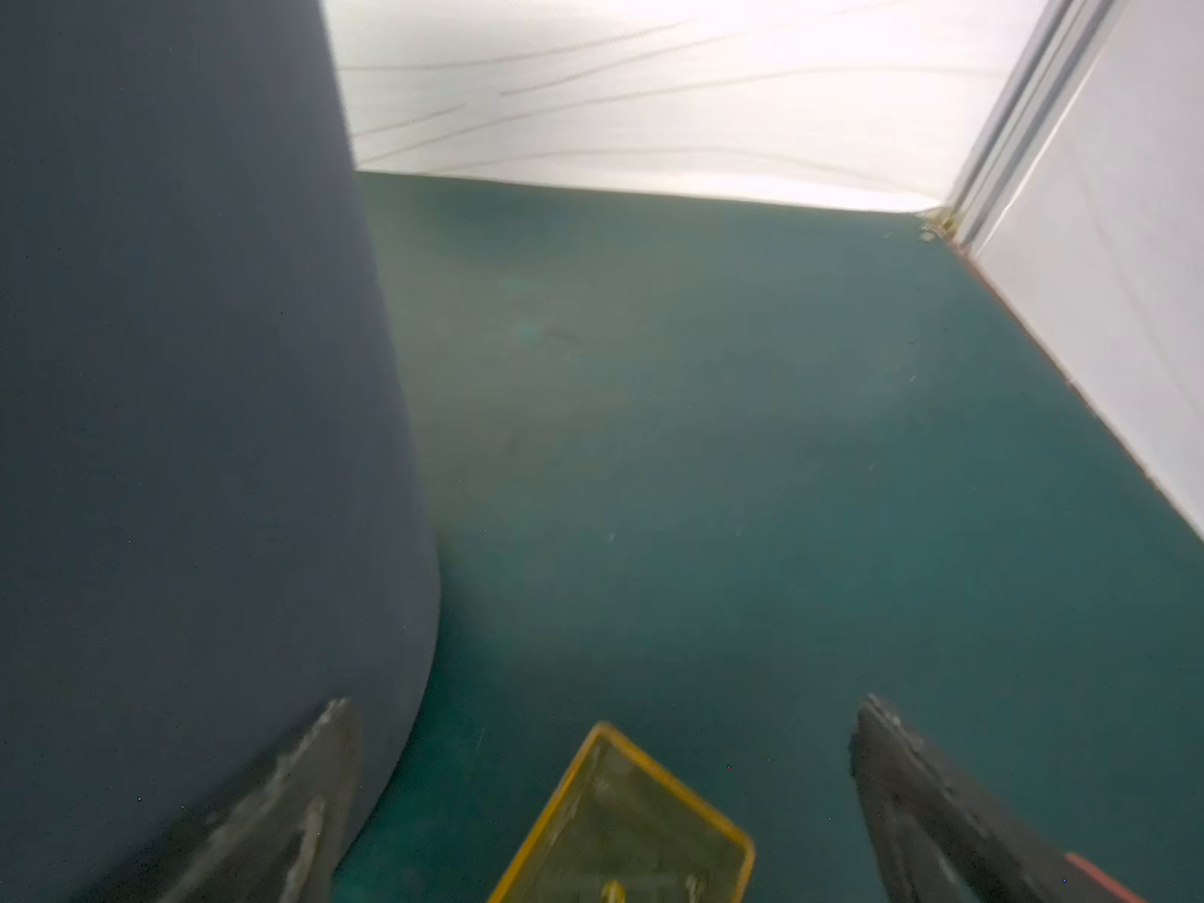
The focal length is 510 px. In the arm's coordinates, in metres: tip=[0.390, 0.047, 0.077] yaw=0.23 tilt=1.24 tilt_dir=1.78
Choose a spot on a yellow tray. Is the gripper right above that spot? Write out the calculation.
Yellow tray: at (619, 821)
Going straight down, the gripper lands at: (588, 796)
Offset right in the picture ~ 0.008 m
Offset up in the picture ~ -0.004 m
Picture right, in the arm's axes = (cos(yaw), sin(yaw)) = (cos(0.23), sin(0.23)) = (0.974, 0.228)
Picture up, in the arm's axes = (-sin(yaw), cos(yaw)) = (-0.228, 0.974)
Move = offset right * picture right + offset up * picture up = 0.008 * (0.974, 0.228) + (-0.004) * (-0.228, 0.974) = (0.009, -0.002) m
New position = tip + move = (0.390, 0.047) + (0.009, -0.002) = (0.399, 0.045) m
Length of the move = sqrt(0.009**2 + (-0.002)**2) = 0.009 m
Lined up (within 0.02 m)? 0.009 < 0.02, so yes
